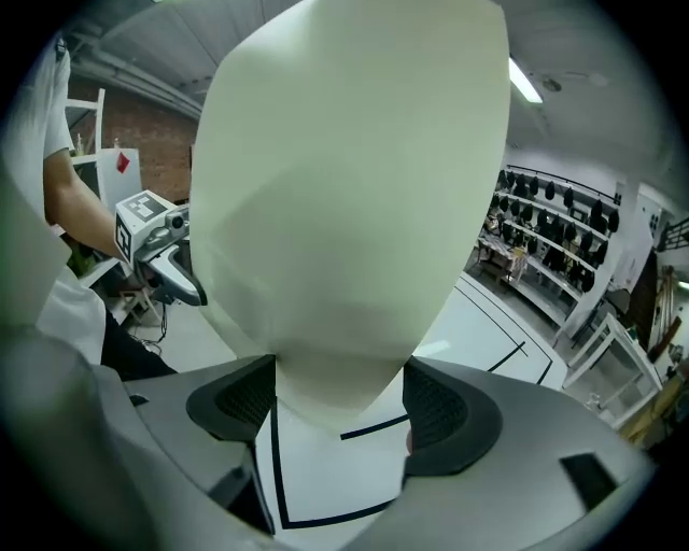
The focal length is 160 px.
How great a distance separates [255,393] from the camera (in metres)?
0.068

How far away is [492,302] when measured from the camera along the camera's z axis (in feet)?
1.102

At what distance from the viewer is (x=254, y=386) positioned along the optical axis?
0.068 m

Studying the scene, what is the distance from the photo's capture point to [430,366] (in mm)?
67

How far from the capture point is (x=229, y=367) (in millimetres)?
67

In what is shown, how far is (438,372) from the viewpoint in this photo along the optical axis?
63mm

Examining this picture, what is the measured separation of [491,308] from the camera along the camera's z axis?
1.039 feet

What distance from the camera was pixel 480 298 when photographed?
35.1 centimetres
